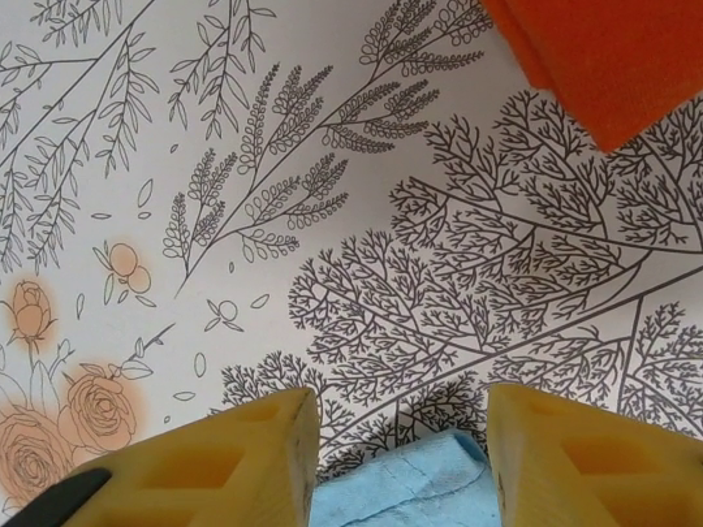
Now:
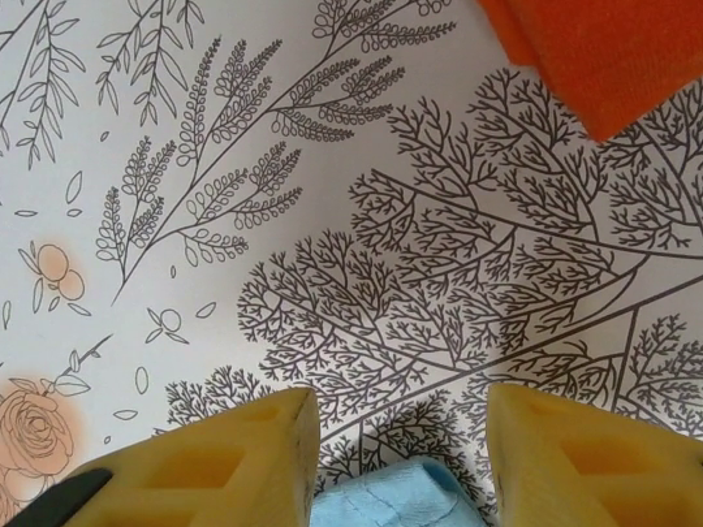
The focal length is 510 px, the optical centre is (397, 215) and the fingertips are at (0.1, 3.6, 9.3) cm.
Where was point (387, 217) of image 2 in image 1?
[422, 219]
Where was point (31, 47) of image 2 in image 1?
[112, 72]
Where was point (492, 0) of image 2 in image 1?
[516, 36]
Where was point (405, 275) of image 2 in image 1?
[438, 269]
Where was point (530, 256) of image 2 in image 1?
[548, 252]
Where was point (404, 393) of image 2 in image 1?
[436, 374]
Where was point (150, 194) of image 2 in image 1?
[213, 199]
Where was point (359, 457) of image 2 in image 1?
[396, 432]
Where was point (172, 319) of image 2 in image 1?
[229, 309]
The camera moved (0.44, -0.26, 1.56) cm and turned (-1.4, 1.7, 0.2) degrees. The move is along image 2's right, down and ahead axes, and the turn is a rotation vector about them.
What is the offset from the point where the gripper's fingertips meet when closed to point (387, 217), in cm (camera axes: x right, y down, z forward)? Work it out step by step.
Same point in image 1: (422, 219)
Lens distortion: small
Without the rotation = (422, 219) rotated by (1.4, -1.7, -0.2) degrees = (407, 206)
Disparity in x = 407 - 387 = 20 px
Pixels from centre = 407 - 397 = 10 px
Depth = (focal length * move right - pixels from centre * move ahead) / disparity = (510 * 0.44 - 10 * 1.56) / 20 = (224.4 - 15.6) / 20 = 208.8 / 20 = 10.4 cm
Right of the camera = (x - centre x) * depth / focal length = (387 - 397) * 10.4 / 510 = -0.2 cm
Down from the camera = (y - centre y) * depth / focal length = (217 - 215) * 10.4 / 510 = 0.0 cm
From the fingertips = (right, down, depth) - fingertips = (-0.2, 0.0, 10.4) - (0.1, 3.6, 9.3) = (-0.3, -3.6, 1.1) cm
Would the fingertips close on that exact spot? no
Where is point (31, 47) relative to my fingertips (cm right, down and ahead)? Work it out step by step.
Same point in image 1: (112, 72)
Lens distortion: small
Without the rotation = (112, 72) rotated by (1.4, -1.7, -0.2) degrees = (89, 57)
Disparity in x = 89 - 31 = 58 px
Pixels from centre = 89 - 397 = -308 px
Depth = (focal length * move right - pixels from centre * move ahead) / disparity = (510 * 0.44 - (-308) * 1.56) / 58 = (224.4 - (-480.48)) / 58 = 704.88 / 58 = 12.2 cm
Right of the camera ≈ -8.9 cm
Down from the camera ≈ -4.1 cm
From the fingertips = (right, down, depth) - fingertips = (-8.9, -4.1, 12.2) - (0.1, 3.6, 9.3) = (-9.0, -7.7, 2.9) cm
Would the fingertips close on that exact spot? no
